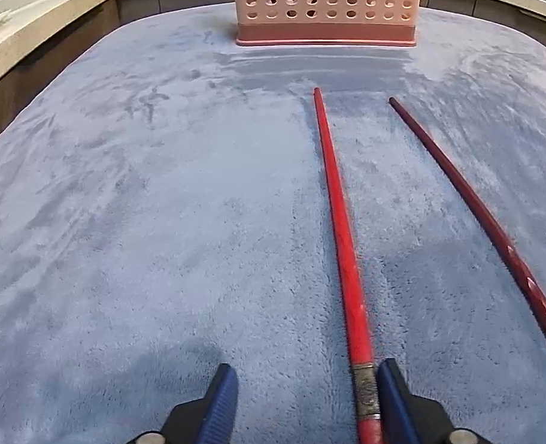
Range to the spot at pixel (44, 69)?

42.9 cm.

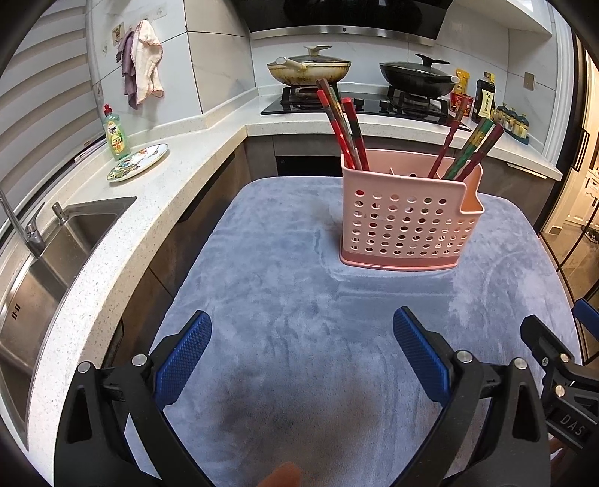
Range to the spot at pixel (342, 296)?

27.9 cm.

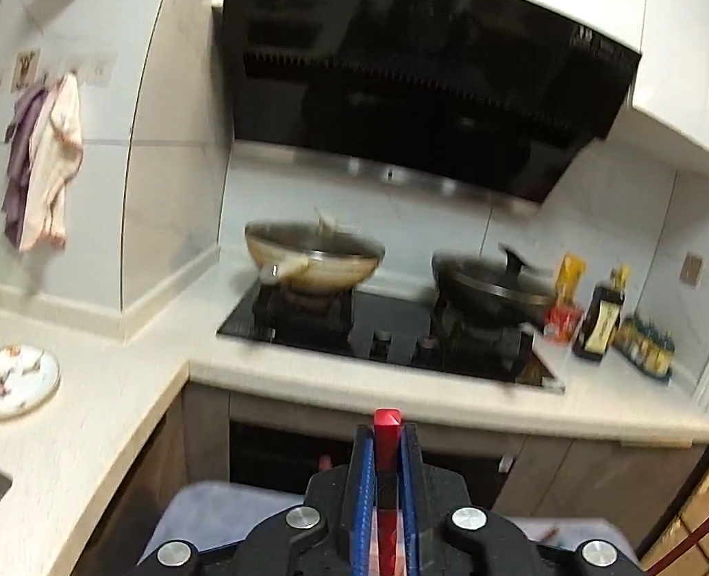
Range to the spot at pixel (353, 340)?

90.3 cm.

